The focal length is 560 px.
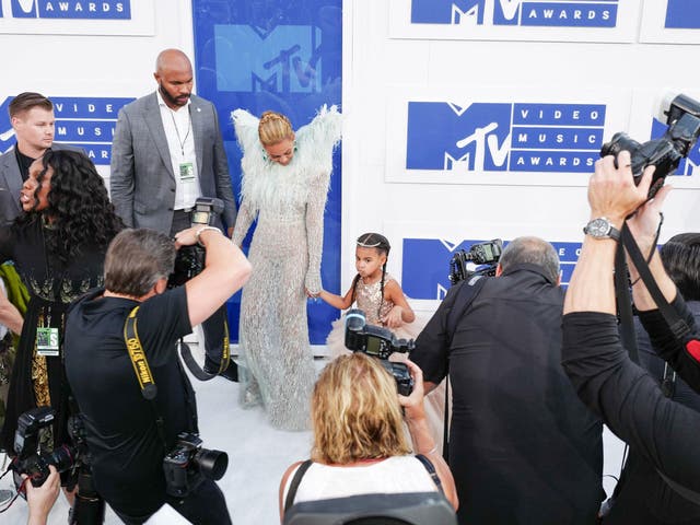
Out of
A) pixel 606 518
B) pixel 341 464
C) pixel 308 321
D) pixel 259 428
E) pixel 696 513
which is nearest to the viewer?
pixel 341 464

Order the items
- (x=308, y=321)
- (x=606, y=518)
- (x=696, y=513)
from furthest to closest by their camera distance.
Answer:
(x=308, y=321), (x=606, y=518), (x=696, y=513)

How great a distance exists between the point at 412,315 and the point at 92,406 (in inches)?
71.3

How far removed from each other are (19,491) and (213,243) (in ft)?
3.66

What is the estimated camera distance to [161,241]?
1.63 meters

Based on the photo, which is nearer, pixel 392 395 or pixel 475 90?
pixel 392 395

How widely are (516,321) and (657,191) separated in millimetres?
636

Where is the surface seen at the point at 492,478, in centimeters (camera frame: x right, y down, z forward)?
(42, 63, 162)

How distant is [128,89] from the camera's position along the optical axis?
3.71 metres

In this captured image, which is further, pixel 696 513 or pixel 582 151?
pixel 582 151

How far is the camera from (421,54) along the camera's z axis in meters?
3.64

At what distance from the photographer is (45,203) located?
1.95 m

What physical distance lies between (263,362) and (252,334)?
0.59ft

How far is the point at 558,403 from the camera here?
1.59 metres

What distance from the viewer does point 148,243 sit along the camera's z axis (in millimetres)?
1597

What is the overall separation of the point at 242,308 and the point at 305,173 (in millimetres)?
888

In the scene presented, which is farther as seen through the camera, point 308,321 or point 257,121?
point 308,321

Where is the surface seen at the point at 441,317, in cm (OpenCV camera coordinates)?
(29, 17, 175)

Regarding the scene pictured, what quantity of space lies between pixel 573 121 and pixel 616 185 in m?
3.06

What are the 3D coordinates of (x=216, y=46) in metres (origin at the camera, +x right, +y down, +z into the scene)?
(-0.88, -1.43, 3.67)

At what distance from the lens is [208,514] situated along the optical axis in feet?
5.75

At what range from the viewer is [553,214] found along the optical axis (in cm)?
388

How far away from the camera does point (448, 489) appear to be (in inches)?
47.3
